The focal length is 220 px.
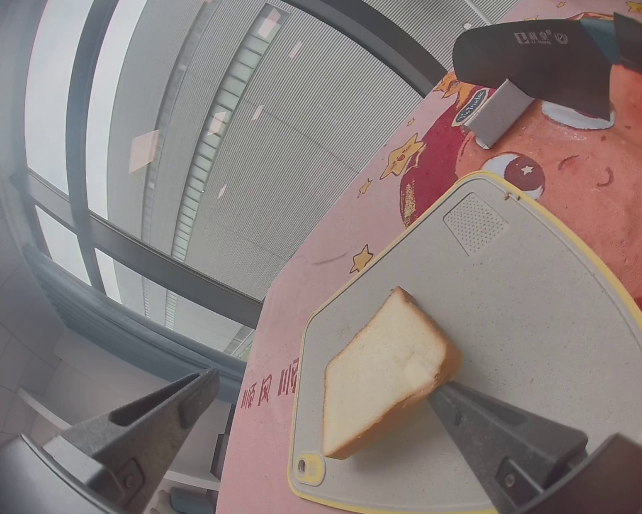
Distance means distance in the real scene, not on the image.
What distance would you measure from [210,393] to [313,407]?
12.7 centimetres

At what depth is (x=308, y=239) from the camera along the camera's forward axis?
0.53 m

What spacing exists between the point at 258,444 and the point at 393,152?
0.48 metres

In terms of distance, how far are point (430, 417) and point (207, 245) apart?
1262mm

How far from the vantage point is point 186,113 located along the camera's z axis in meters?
0.70

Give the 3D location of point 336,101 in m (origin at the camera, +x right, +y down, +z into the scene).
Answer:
(0.054, -0.553, 0.682)

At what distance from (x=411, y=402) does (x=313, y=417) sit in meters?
0.12

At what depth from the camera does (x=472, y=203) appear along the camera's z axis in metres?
0.14

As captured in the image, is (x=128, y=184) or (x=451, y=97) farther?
(x=128, y=184)

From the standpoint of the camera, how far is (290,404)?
218mm

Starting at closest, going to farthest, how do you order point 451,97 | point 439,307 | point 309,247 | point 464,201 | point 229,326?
point 439,307, point 464,201, point 451,97, point 309,247, point 229,326

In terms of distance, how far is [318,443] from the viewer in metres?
0.14

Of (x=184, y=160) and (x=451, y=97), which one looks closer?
(x=451, y=97)

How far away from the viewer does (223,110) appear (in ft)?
2.32

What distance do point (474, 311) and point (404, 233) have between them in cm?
11.0

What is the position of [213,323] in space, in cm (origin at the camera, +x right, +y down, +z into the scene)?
(-85.1, 51.6, 156.0)

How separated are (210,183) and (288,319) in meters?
0.83

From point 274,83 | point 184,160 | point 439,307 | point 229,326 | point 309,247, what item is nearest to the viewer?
point 439,307

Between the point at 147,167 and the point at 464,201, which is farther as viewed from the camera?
the point at 147,167

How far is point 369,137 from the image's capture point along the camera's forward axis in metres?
0.75

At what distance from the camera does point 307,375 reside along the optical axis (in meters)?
0.21

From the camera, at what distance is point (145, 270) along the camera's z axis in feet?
3.56

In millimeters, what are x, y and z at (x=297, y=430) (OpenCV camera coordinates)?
(-22, 167, 172)
